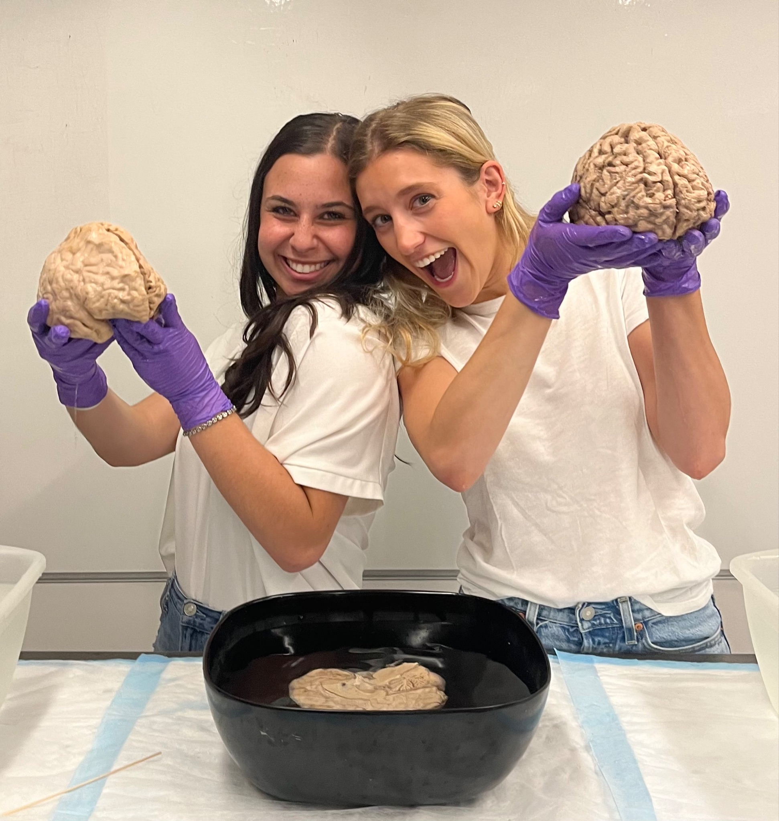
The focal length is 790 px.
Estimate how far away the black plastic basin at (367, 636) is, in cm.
79.2
